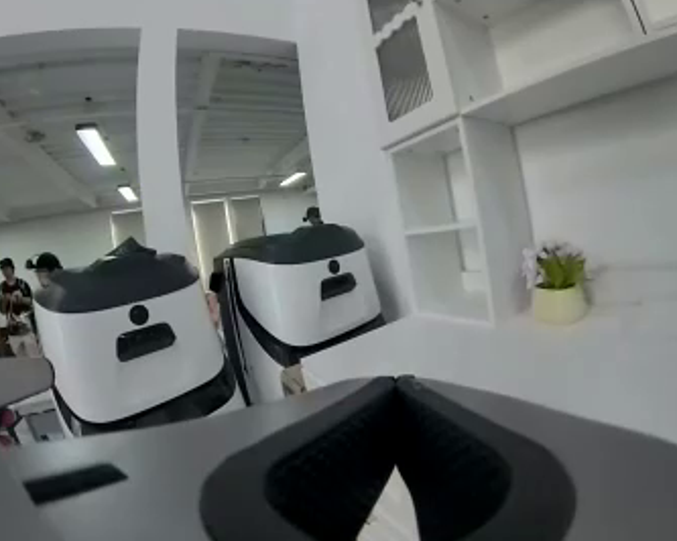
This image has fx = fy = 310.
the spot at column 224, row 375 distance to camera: 0.991 m
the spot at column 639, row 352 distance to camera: 0.350 m
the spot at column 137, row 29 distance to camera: 1.314 m
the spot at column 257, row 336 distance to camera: 1.120 m
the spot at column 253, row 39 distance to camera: 1.645 m
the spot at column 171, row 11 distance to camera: 1.370 m
